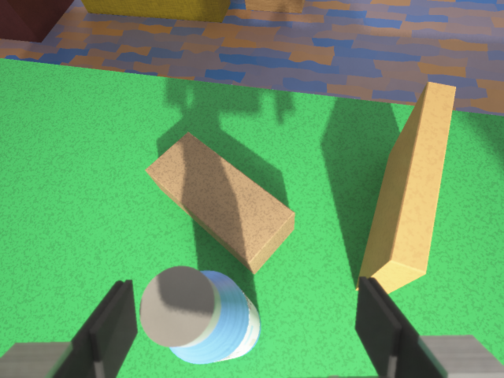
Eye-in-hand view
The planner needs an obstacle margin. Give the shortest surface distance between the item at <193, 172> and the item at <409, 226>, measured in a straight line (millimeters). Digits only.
61
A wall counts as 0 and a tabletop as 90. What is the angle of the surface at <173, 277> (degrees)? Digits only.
90
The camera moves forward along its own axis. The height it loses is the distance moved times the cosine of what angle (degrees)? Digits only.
28
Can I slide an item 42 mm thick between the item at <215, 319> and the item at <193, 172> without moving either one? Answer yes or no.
No
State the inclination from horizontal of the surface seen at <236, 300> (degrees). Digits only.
72
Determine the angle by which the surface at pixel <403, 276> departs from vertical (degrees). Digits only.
0
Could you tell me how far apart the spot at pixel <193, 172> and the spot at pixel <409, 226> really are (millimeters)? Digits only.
169
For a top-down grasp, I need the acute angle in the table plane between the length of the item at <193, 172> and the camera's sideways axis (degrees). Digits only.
42
